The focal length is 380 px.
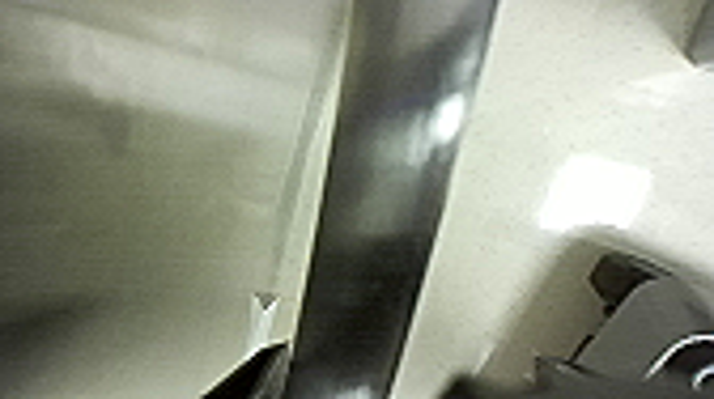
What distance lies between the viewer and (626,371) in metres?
0.454

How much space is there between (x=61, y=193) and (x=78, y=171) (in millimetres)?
14

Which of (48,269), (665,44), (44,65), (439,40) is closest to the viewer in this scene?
(439,40)

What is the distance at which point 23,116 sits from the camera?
7.37 inches

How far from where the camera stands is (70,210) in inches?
8.52

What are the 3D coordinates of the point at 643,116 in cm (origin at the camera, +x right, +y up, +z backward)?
(49.5, 14.3, -65.9)

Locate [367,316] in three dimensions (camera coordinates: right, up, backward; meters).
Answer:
(0.004, -0.040, -0.132)

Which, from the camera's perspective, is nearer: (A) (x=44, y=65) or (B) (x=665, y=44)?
(A) (x=44, y=65)

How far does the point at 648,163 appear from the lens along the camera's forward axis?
0.673 metres

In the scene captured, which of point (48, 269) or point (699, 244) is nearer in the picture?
point (48, 269)

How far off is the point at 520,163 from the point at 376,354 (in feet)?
2.212

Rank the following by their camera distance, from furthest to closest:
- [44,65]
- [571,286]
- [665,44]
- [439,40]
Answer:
[571,286]
[665,44]
[44,65]
[439,40]

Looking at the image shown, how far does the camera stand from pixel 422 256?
0.428ft

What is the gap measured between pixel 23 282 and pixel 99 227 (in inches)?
1.84

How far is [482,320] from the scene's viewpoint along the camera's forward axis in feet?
2.623

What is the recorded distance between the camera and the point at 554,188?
0.718 meters

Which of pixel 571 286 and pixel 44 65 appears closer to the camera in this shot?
pixel 44 65

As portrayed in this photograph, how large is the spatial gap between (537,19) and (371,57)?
696mm

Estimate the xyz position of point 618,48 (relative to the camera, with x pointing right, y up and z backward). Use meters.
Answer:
(0.444, 0.256, -0.650)

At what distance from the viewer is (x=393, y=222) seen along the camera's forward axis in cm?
12.4

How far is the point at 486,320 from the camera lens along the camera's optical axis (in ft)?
2.615

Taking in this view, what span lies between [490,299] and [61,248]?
0.741 m

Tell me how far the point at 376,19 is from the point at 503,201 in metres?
0.695
